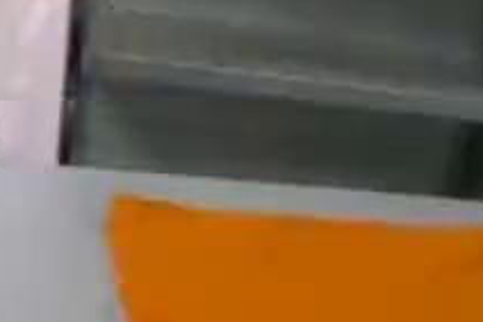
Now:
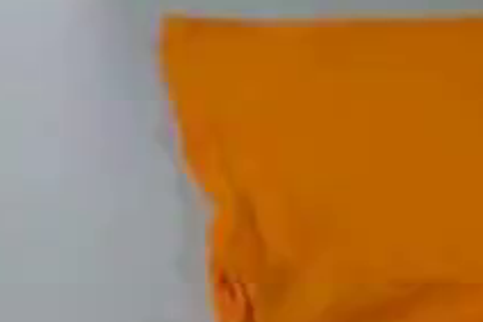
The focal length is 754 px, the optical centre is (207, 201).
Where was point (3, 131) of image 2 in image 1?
out of view
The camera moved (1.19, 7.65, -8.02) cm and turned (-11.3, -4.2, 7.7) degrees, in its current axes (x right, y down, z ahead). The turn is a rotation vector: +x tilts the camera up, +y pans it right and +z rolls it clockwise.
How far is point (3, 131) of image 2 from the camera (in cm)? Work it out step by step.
In image 1: out of view, so can't triangulate
Depth ~ 39.7 cm
